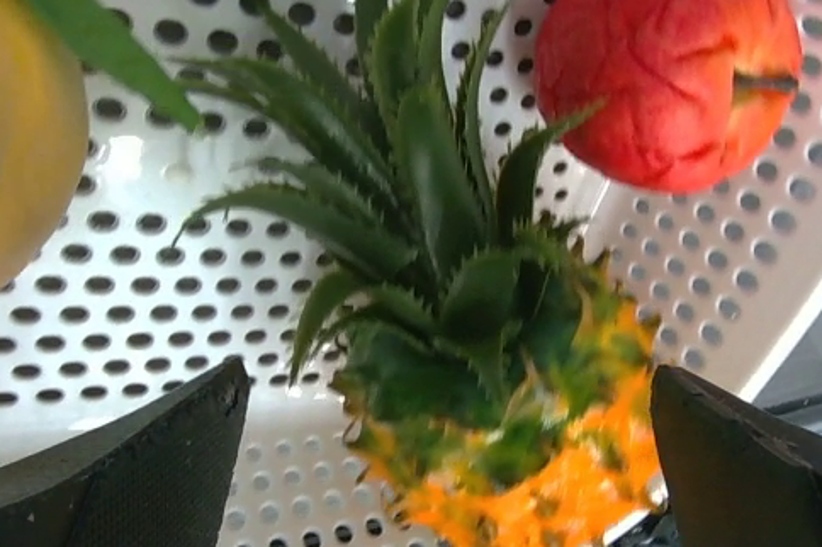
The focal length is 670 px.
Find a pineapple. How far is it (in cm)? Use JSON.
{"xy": [493, 381], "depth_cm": 15.0}
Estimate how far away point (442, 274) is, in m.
0.15
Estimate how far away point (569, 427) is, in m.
0.17
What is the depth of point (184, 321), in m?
0.21
